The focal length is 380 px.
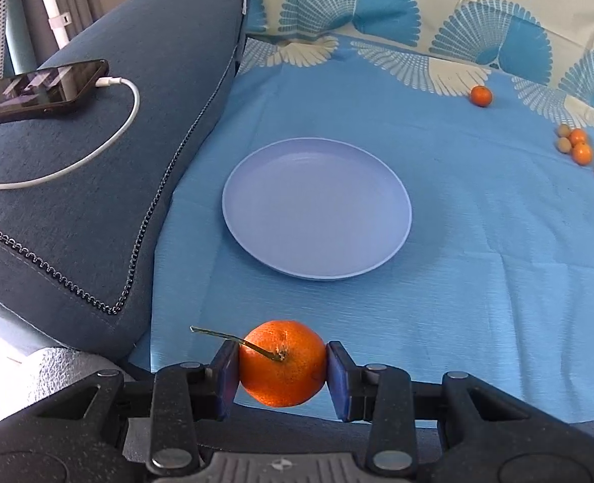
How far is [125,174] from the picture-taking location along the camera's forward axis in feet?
1.01

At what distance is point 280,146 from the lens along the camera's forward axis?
0.44 m

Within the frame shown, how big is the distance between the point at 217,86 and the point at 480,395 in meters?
0.53

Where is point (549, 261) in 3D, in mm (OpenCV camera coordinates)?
(309, 20, 382)

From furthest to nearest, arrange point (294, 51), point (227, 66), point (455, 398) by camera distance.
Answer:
point (294, 51) → point (227, 66) → point (455, 398)

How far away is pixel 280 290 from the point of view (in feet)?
1.14

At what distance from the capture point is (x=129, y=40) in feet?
1.17

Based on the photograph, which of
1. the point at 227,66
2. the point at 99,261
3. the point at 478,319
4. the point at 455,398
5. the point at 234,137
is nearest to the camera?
the point at 455,398

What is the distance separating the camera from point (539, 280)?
14.43 inches

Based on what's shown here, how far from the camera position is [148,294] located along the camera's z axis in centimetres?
31.0

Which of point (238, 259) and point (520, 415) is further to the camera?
point (238, 259)

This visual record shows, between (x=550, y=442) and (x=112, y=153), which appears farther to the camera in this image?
(x=112, y=153)

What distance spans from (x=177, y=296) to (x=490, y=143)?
488mm

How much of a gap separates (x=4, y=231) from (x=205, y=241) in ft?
0.64

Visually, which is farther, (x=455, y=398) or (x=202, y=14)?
(x=202, y=14)

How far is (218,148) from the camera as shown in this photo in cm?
44.8

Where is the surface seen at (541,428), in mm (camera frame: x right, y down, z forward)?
(53, 39, 61)

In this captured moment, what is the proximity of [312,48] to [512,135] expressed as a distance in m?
0.38

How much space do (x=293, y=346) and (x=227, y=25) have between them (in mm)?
562

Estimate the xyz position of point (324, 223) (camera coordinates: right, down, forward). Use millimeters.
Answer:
(28, -19, 392)

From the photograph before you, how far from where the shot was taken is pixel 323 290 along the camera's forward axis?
1.154ft

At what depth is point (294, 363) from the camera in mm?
128

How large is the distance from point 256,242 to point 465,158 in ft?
1.06
